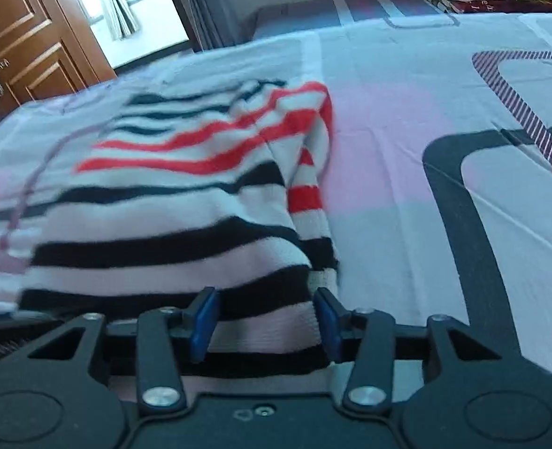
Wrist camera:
- the surface at <517, 247> range from camera: 6.5 inches
- the surface at <221, 78> compared to the surface at <409, 185>, nearer: The surface at <409, 185>
- larger camera distance the surface at <326, 211> or the surface at <532, 15>: The surface at <532, 15>
- deeper object, the surface at <44, 173> vs the surface at <183, 46>: The surface at <183, 46>
- the surface at <44, 173> distance from the surface at <183, 46>: 124.9 inches
